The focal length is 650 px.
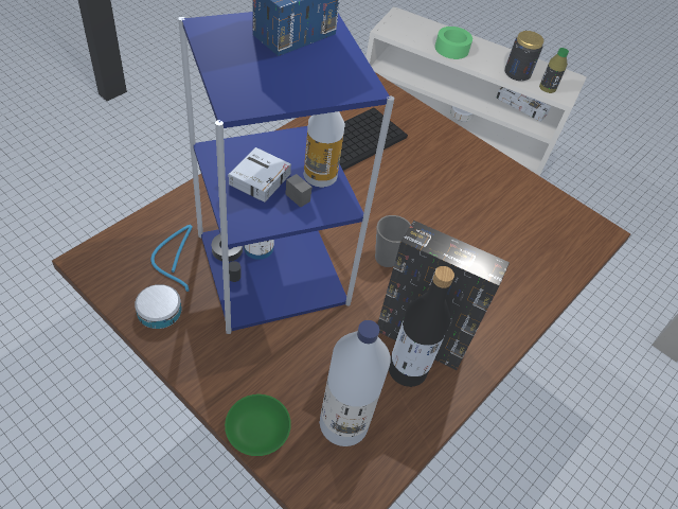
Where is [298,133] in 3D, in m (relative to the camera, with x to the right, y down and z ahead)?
(-0.078, -0.232, 1.237)

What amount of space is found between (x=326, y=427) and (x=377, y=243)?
0.41 m

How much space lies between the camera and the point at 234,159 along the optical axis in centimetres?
117.3

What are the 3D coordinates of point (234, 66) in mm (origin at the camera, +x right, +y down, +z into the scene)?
(-150, -271, 931)

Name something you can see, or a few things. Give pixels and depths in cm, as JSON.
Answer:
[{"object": "block", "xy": [298, 190], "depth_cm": 109.3}, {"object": "box", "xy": [462, 294], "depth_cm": 109.2}, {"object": "can", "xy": [158, 306], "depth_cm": 122.6}]

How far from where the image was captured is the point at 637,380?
7.343ft

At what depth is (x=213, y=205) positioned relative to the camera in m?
1.10

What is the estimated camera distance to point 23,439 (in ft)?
6.16

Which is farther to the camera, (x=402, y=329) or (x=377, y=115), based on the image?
(x=377, y=115)

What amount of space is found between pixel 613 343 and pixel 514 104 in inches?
36.11

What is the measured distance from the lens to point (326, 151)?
1087 mm

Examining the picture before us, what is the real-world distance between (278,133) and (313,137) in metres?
0.18

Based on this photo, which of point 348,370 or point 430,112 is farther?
point 430,112

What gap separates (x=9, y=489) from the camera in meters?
1.79

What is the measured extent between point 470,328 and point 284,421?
0.36 m

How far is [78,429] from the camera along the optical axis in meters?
1.92

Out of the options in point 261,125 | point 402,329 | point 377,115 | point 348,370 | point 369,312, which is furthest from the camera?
point 261,125

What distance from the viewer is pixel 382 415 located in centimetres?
117.5
